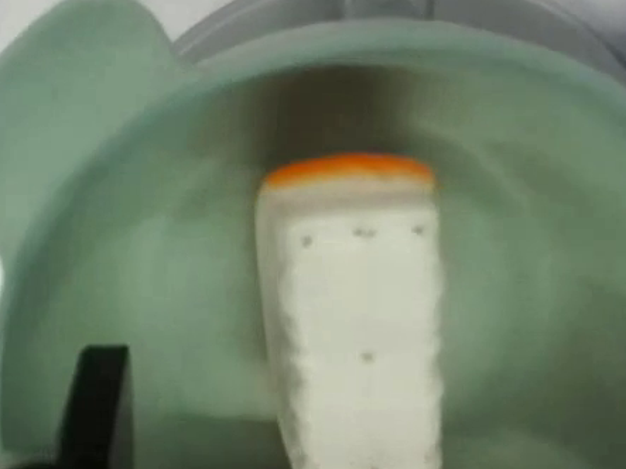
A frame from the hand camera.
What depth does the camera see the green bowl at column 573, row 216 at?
0.177 metres.
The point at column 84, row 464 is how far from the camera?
0.122 metres.
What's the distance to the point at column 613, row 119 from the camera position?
0.148 metres.
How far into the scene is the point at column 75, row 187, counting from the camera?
0.142 metres.
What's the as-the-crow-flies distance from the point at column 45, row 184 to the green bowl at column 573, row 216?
0.088 metres.
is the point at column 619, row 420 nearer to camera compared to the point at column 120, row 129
Nope.
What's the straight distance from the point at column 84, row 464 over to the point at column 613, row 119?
0.085 metres.
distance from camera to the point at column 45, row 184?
0.139 metres.
